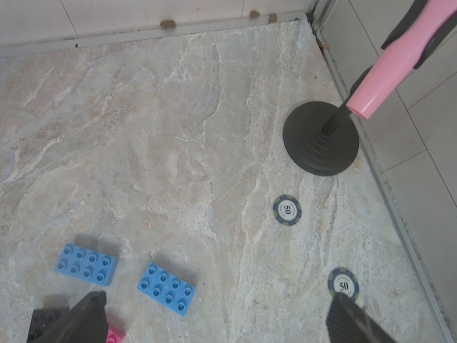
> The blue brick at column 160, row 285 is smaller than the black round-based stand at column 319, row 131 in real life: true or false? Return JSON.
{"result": "true"}
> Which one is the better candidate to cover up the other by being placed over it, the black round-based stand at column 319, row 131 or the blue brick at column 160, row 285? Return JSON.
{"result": "the black round-based stand"}
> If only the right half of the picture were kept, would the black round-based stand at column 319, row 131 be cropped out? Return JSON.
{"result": "no"}
